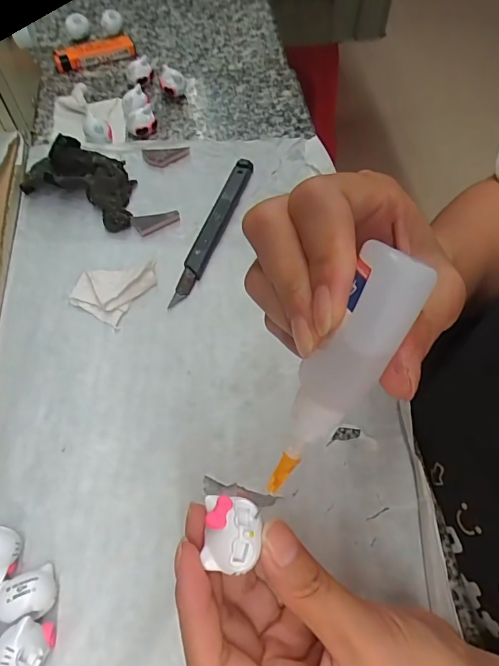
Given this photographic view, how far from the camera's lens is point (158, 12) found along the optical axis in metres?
0.50

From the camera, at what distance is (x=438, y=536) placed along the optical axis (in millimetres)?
240

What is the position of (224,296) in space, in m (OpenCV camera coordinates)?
(-0.017, -0.025, 0.309)

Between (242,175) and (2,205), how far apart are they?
0.18 metres

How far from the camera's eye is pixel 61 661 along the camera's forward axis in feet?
0.69

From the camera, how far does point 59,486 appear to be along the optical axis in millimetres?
247

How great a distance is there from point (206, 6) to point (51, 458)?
0.51m

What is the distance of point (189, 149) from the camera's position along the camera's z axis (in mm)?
382

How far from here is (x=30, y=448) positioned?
0.26 metres

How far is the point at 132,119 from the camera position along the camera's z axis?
1.254 feet

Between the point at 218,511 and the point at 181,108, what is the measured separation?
0.37 meters

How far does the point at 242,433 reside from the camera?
0.864 feet

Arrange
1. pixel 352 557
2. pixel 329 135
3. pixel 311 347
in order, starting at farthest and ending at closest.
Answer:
pixel 329 135 → pixel 352 557 → pixel 311 347

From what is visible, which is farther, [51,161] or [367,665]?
[51,161]

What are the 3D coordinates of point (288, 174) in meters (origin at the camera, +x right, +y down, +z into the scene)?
(0.032, -0.131, 0.374)

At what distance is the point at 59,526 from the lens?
0.24 metres

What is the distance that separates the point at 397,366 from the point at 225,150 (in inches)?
12.39

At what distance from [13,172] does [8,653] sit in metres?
0.32

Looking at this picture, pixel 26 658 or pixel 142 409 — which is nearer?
pixel 26 658

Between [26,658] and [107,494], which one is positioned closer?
[26,658]

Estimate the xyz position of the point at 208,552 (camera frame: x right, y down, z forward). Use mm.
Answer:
(-14, 76, 157)

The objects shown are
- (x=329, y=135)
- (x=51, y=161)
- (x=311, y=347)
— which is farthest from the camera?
(x=329, y=135)

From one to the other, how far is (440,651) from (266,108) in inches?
16.36
